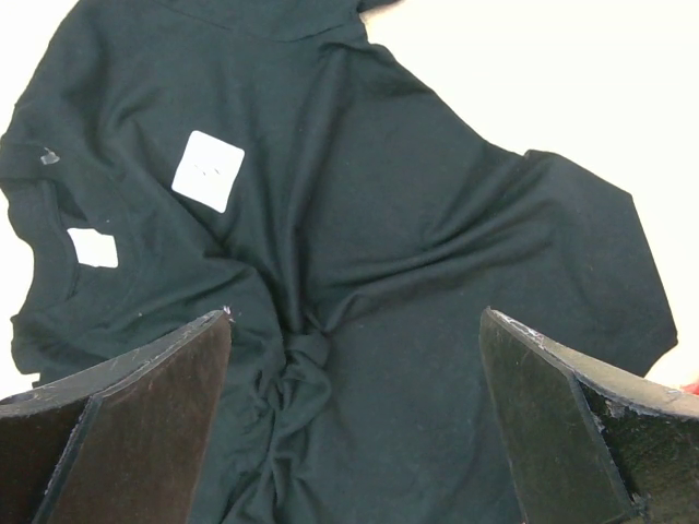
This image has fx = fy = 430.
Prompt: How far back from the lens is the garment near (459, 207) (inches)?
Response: 13.0 in

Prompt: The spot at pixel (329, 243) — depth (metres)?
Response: 0.333 m

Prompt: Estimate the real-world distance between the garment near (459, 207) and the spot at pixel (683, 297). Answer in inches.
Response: 7.9 in

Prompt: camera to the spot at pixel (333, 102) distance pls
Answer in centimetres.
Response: 31.2 cm

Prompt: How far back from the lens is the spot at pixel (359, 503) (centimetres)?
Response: 35.1 cm

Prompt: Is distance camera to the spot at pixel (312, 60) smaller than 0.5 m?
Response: Yep

